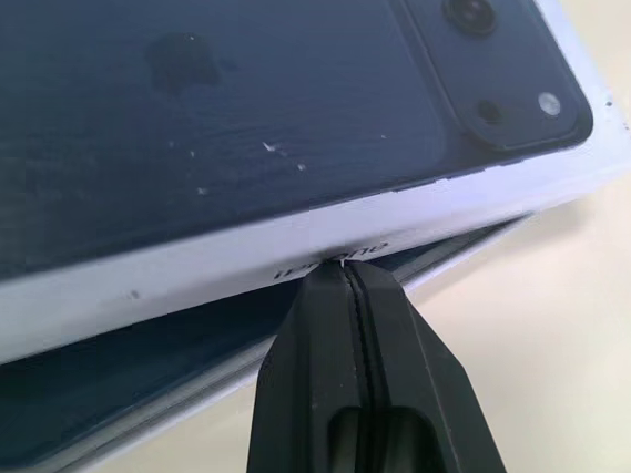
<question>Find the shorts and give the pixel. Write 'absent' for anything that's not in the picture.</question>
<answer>absent</answer>
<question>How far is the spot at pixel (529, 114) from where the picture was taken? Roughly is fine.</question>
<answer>0.12 m</answer>
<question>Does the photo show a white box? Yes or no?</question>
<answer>Yes</answer>
